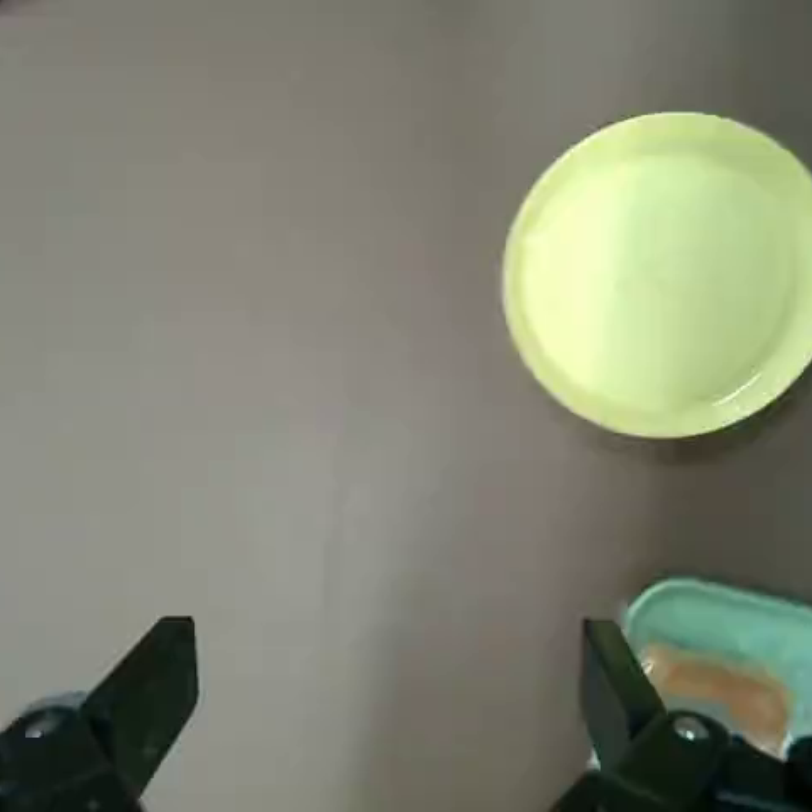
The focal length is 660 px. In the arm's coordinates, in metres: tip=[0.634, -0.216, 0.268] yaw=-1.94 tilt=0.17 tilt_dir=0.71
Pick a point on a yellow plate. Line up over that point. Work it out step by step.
Yellow plate: at (674, 257)
Where the gripper would land: (484, 474)
Gap right in the image: about 0.114 m
Gap up in the image: about 0.133 m
Image right, in the arm's axes = (cos(yaw), sin(yaw)) = (cos(-1.94), sin(-1.94)) = (-0.361, -0.933)
Image up, in the arm's axes = (-sin(yaw), cos(yaw)) = (0.933, -0.361)
Move = gap right * image right + gap up * image up = 0.114 * (-0.361, -0.933) + 0.133 * (0.933, -0.361) = (0.083, -0.154) m
Goal = tip + move = (0.634, -0.216) + (0.083, -0.154) = (0.717, -0.370) m
Length of the move = sqrt(0.083^2 + (-0.154)^2) = 0.175 m
Lined up before moving (within 0.02 m)? 0.175 >= 0.02, so no
